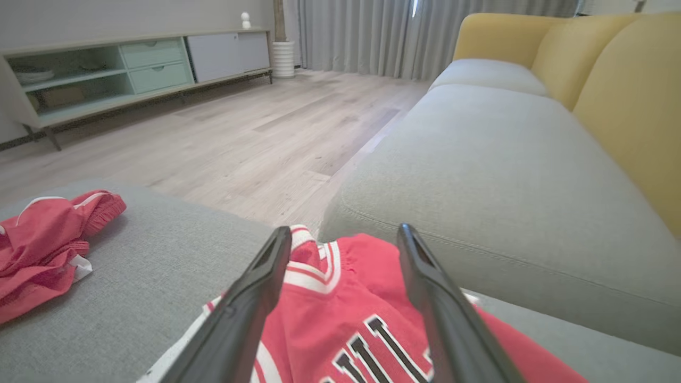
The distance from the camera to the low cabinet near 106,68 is 61.9 in.
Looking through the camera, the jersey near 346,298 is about 8.0 in away.
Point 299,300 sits 7.3 in from the camera.
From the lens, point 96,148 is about 55.6 in away.
